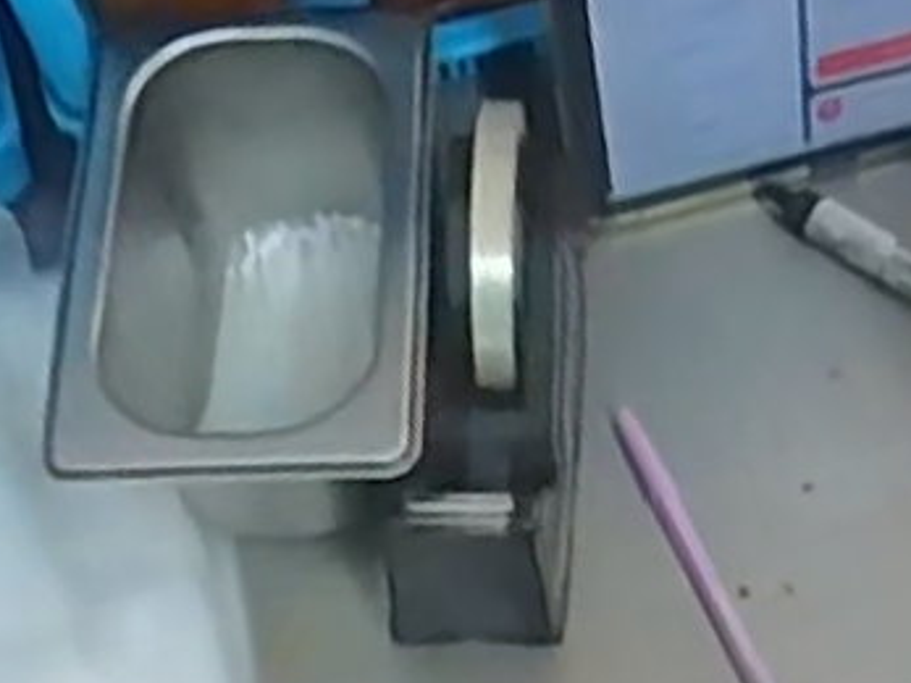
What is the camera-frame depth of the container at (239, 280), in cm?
57.6
